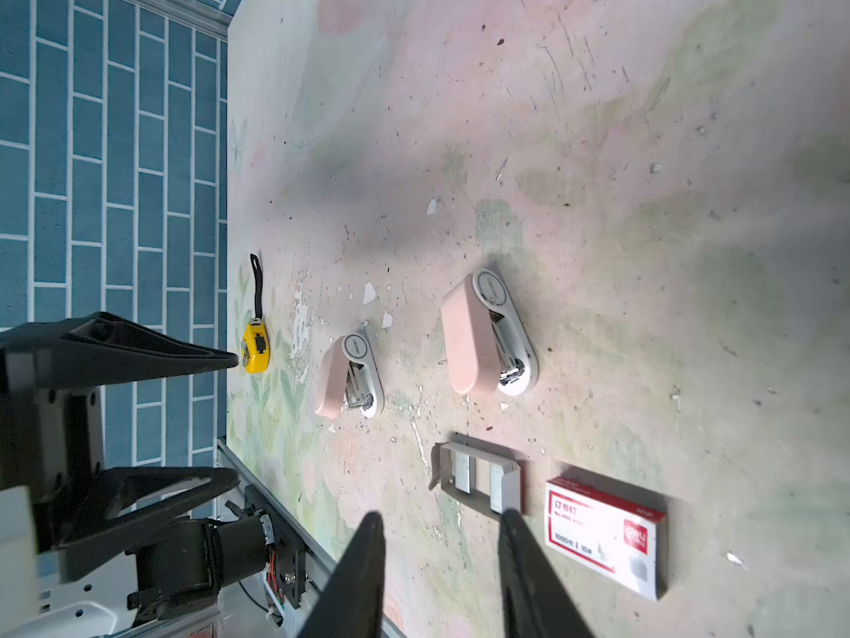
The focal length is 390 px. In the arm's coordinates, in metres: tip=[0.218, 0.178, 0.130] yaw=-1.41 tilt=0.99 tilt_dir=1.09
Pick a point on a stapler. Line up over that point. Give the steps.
Stapler: pixel (490, 352)
Going straight down, the gripper lands at: (641, 442)
Error right in the image ~ -0.056 m
Error up in the image ~ 0.036 m
Image right, in the arm's axes = (cos(yaw), sin(yaw)) = (cos(-1.41), sin(-1.41)) = (0.160, -0.987)
Image up, in the arm's axes = (-sin(yaw), cos(yaw)) = (0.987, 0.160)
Move = error right * image right + error up * image up = -0.056 * (0.160, -0.987) + 0.036 * (0.987, 0.160) = (0.027, 0.061) m
Target = tip + move = (0.218, 0.178) + (0.027, 0.061) = (0.245, 0.239) m
Length of the move = sqrt(0.027**2 + 0.061**2) = 0.067 m
Lined up before moving (within 0.02 m)? 0.067 >= 0.02, so no
